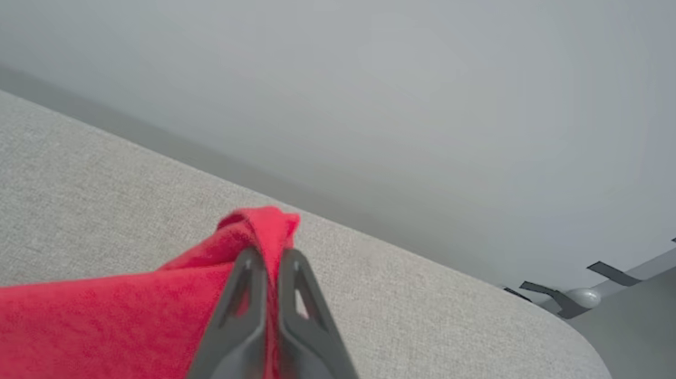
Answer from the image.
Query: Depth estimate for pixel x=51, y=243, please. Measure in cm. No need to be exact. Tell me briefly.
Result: Estimated at 26 cm.
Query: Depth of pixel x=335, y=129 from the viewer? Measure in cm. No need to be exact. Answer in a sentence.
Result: The depth is 52 cm.
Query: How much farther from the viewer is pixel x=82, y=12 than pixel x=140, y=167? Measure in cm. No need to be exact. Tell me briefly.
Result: Approximately 13 cm.
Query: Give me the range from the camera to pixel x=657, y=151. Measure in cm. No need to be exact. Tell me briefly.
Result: About 47 cm from the camera.
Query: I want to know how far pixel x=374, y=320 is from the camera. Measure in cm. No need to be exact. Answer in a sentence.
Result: I'd say 33 cm.
